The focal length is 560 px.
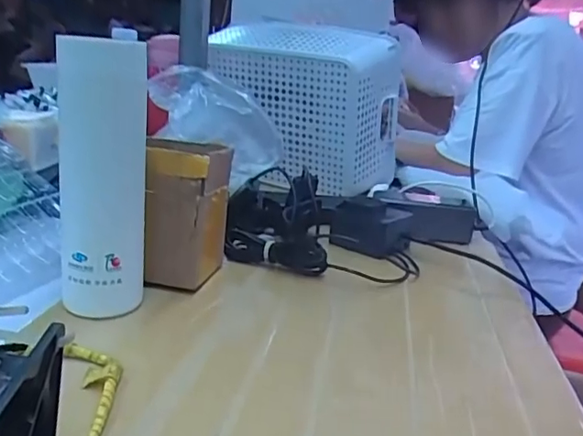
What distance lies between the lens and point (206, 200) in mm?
492

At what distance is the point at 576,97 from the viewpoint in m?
0.903

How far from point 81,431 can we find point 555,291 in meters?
0.931

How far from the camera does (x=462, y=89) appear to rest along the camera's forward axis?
2.604 m

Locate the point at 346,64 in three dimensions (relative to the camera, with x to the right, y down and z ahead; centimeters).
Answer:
(7.6, -21.3, 77.4)

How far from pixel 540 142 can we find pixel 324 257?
54.9cm

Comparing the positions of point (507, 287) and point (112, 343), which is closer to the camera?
point (112, 343)

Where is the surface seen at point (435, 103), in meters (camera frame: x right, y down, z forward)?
(0.617, -0.492, 2.390)

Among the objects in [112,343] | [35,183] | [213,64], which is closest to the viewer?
[112,343]

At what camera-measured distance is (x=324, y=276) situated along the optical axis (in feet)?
1.859

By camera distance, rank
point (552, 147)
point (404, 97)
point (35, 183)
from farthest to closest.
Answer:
point (404, 97)
point (552, 147)
point (35, 183)

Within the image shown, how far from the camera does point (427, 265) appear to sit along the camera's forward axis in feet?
2.098

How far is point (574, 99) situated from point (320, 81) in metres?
0.424

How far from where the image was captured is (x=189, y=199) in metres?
0.481

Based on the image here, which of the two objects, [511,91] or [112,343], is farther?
[511,91]

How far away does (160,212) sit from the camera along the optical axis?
1.592 ft

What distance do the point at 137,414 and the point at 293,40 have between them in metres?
0.628

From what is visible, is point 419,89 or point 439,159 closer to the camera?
point 439,159

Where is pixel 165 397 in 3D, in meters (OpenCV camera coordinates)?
(-0.083, 0.118, 0.369)

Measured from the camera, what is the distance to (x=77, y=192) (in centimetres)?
46.6

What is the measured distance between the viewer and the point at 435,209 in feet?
2.342

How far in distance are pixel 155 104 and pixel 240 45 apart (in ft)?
0.773

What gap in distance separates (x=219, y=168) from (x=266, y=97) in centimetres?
38.8
